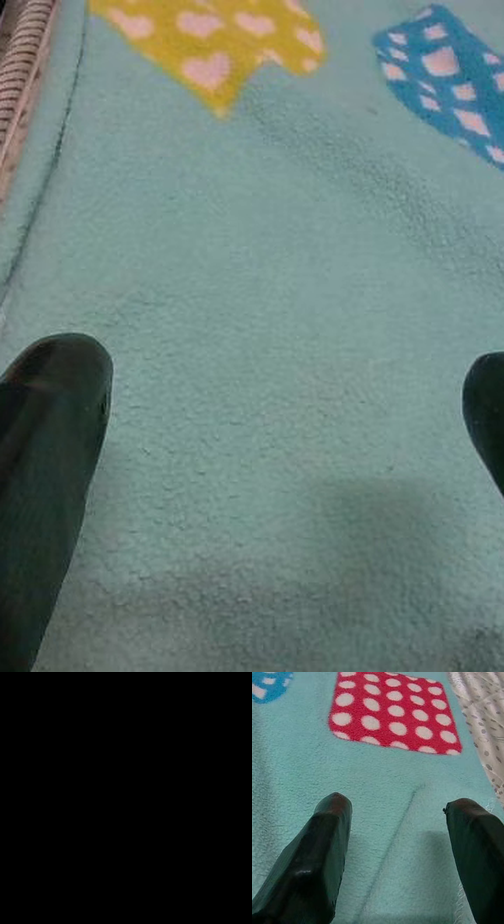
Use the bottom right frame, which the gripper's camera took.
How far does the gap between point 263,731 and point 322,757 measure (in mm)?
50

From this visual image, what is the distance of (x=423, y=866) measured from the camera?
0.128m

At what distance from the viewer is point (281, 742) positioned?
0.527ft

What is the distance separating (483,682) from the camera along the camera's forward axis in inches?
13.30

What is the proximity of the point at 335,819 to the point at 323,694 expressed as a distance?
0.186 meters

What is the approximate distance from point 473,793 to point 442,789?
1.26 inches

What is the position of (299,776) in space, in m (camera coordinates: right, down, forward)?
(-0.054, -0.015, 0.146)

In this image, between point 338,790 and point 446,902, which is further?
point 338,790

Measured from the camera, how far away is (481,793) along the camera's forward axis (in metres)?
0.186

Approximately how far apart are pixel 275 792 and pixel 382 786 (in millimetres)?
73

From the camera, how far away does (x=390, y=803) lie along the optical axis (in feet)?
0.493

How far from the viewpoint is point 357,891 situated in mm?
112

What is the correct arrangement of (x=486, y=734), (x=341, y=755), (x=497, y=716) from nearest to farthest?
(x=341, y=755), (x=486, y=734), (x=497, y=716)

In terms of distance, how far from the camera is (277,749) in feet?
0.509

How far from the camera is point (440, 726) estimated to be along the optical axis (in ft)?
0.765

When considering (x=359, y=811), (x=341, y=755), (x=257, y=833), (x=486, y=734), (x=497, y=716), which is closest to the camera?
(x=257, y=833)

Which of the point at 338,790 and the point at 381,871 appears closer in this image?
the point at 381,871

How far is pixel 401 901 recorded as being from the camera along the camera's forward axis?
0.114 metres

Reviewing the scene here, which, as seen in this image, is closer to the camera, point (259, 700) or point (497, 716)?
point (259, 700)

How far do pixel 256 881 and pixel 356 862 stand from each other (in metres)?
0.049

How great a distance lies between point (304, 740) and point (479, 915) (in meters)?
0.159

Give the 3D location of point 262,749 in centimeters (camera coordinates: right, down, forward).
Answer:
(-8.2, -3.4, 15.2)

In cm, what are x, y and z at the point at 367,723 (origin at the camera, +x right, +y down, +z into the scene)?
(-1.0, -7.2, 20.4)
